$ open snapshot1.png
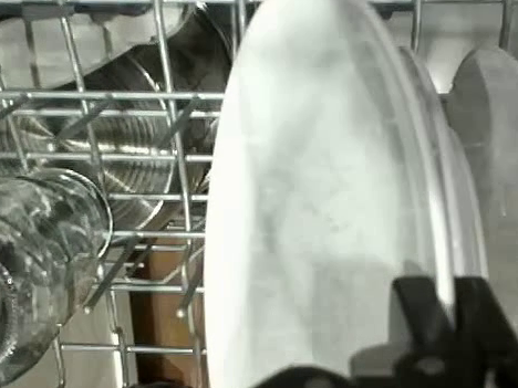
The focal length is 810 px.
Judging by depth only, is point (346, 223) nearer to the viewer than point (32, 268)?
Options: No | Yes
Yes
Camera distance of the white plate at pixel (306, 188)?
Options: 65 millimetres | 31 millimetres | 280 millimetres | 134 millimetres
280 millimetres
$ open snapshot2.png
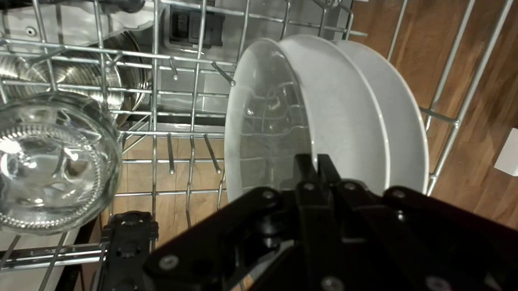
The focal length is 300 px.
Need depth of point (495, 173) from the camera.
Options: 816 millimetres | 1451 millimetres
1451 millimetres
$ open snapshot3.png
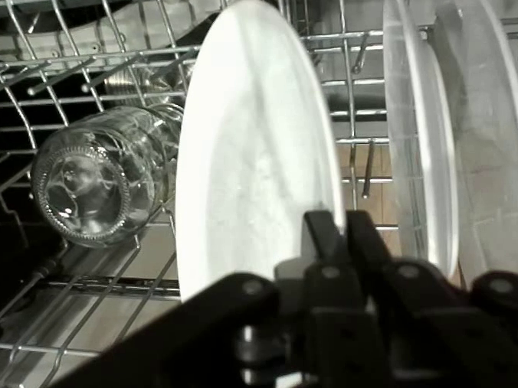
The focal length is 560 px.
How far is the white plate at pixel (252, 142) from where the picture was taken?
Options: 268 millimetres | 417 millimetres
268 millimetres
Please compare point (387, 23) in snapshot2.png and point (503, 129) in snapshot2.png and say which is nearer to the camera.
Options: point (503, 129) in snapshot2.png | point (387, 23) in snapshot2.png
point (387, 23) in snapshot2.png
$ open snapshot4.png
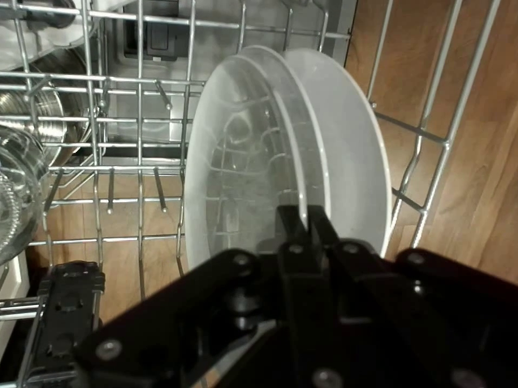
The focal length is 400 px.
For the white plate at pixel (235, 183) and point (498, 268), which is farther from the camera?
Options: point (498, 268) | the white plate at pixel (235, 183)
point (498, 268)
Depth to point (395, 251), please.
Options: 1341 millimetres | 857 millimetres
1341 millimetres
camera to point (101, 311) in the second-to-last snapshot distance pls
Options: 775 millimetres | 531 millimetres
531 millimetres
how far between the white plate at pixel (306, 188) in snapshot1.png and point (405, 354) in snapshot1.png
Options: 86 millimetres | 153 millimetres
153 millimetres
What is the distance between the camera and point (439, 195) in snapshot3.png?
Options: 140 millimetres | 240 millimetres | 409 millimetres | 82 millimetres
240 millimetres
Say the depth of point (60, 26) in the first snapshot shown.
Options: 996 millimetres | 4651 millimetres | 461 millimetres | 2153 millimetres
461 millimetres
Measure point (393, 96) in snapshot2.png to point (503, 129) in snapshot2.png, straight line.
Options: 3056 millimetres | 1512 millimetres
1512 millimetres
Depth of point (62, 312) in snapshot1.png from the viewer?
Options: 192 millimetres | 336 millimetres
336 millimetres
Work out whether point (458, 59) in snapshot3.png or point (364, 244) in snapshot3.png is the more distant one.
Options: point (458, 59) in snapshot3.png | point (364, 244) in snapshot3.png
point (458, 59) in snapshot3.png
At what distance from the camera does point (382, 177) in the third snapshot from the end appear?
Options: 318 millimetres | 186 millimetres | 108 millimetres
186 millimetres
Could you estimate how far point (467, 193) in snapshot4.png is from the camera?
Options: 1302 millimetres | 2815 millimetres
1302 millimetres
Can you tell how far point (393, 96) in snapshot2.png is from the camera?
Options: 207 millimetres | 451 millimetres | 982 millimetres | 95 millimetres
207 millimetres
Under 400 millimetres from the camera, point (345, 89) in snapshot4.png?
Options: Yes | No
Yes
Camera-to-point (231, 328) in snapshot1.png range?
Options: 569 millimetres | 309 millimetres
309 millimetres
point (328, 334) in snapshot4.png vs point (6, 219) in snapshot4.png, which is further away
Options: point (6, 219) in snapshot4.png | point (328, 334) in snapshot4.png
point (6, 219) in snapshot4.png
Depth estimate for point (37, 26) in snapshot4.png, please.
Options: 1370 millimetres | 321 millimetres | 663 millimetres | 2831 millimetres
321 millimetres
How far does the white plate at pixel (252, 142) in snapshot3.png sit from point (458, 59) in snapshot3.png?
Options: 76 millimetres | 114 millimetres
114 millimetres
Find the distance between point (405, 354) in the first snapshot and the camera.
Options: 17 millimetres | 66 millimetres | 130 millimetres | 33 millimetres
130 millimetres
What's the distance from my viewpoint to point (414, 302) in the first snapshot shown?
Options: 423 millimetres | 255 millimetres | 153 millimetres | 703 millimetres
153 millimetres
